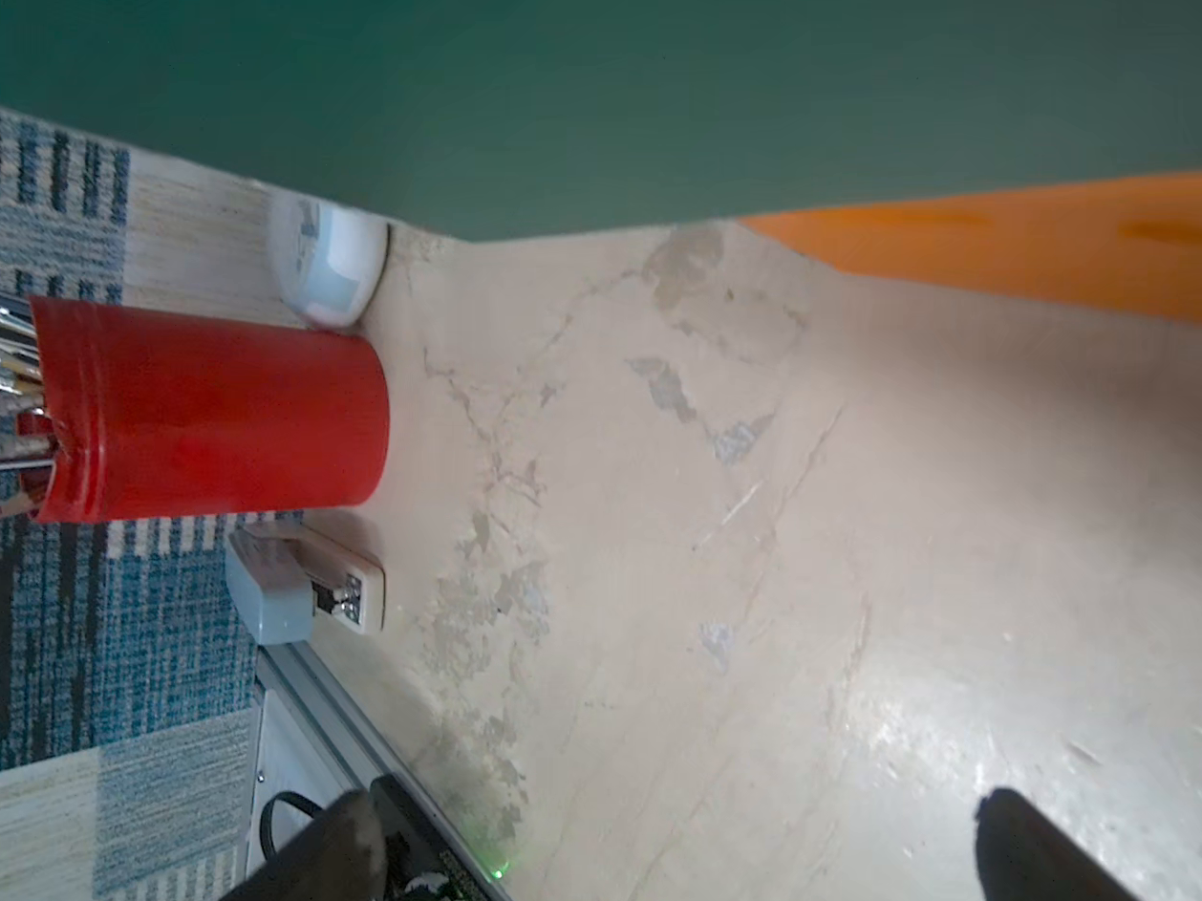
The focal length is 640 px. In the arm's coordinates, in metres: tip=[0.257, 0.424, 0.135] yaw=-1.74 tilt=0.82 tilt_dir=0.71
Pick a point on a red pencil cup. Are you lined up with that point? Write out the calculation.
Red pencil cup: pixel (208, 418)
Where the gripper would land if it went straight down: (947, 665)
Offset right in the picture ≈ -0.338 m
Offset up in the picture ≈ 0.079 m
Picture right, in the arm's axes = (cos(yaw), sin(yaw)) = (cos(-1.74), sin(-1.74)) = (-0.168, -0.986)
Picture up, in the arm's axes = (-sin(yaw), cos(yaw)) = (0.986, -0.168)
Move = offset right · picture right + offset up · picture up = -0.338 · (-0.168, -0.986) + 0.079 · (0.986, -0.168) = (0.135, 0.320) m
Goal = tip + move = (0.257, 0.424) + (0.135, 0.320) = (0.392, 0.744) m
Distance to move = √(0.135² + 0.320²) = 0.347 m
Lined up (within 0.02 m)? 0.347 ≥ 0.02, so no
